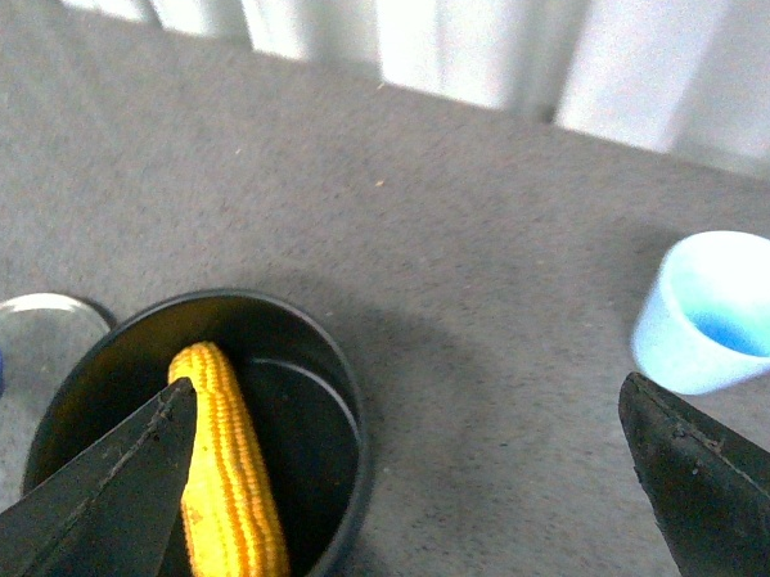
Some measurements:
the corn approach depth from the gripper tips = 7 cm
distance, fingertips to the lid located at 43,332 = 38 cm
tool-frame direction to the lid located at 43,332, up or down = down
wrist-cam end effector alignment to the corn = 7 cm to the left, then 16 cm down
